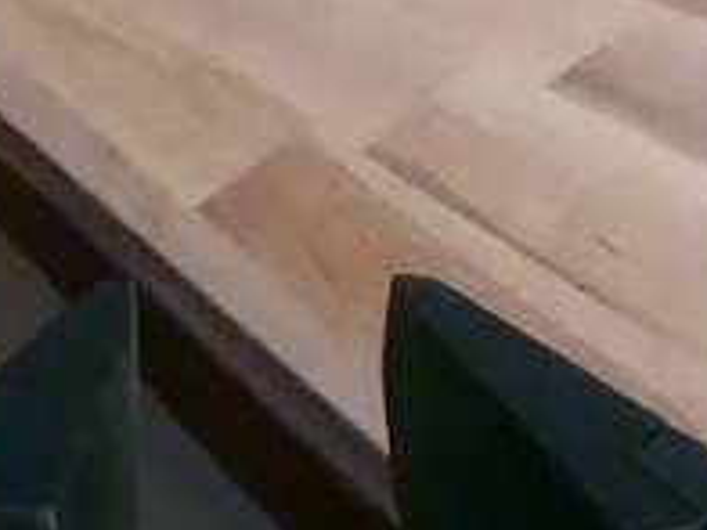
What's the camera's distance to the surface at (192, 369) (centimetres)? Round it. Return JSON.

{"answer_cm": 26}

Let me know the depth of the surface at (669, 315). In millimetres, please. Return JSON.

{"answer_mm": 268}

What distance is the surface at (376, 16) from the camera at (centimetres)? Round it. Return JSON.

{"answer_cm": 37}

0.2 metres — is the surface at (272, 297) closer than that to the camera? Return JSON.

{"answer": false}

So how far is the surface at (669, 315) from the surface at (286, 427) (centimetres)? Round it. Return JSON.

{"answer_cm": 9}

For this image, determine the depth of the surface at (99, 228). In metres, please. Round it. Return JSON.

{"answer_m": 0.29}

